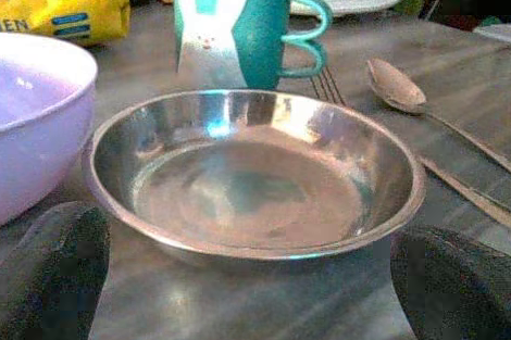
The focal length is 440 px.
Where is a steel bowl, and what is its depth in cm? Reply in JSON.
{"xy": [236, 174], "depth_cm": 23.8}
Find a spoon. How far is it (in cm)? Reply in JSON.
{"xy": [391, 84], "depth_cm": 34.4}
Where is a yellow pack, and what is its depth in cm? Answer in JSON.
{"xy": [79, 10], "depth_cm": 37.4}
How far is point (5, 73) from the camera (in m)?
0.233
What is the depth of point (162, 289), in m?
0.173
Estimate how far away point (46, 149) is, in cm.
17.0
